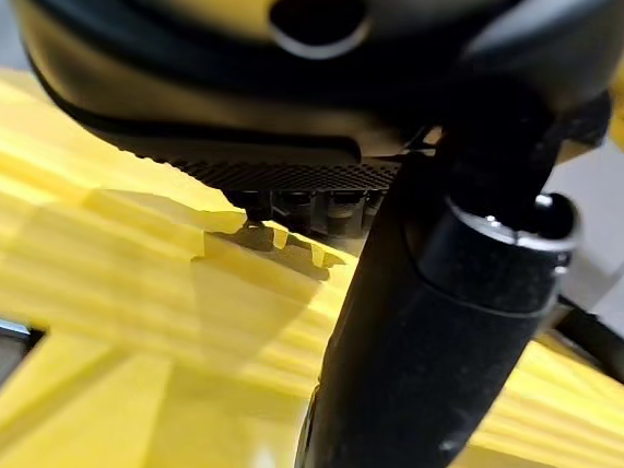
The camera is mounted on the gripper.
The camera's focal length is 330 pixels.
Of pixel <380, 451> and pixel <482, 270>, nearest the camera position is pixel <482, 270>.
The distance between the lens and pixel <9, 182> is 9.5 centimeters.
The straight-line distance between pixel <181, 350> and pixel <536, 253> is 10.3 centimeters.
